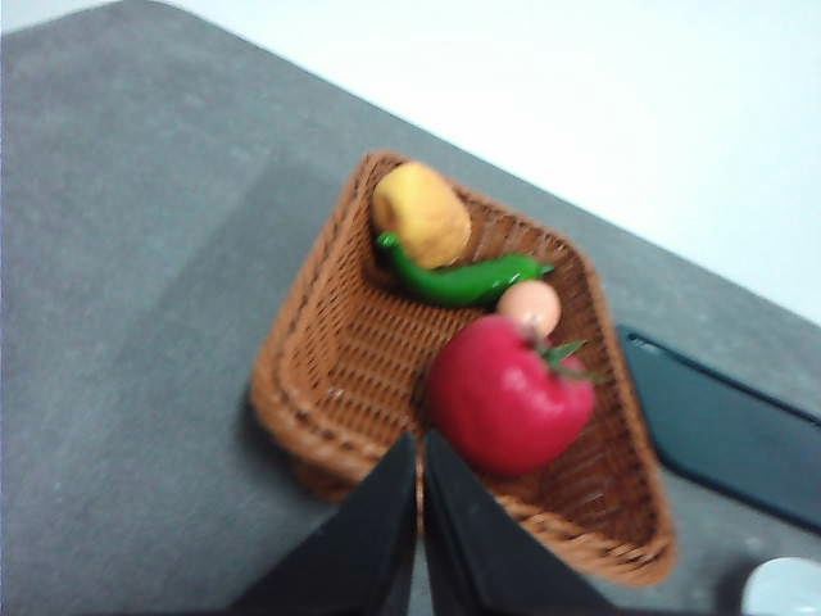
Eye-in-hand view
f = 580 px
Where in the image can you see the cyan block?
not visible
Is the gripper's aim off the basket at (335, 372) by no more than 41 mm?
nope
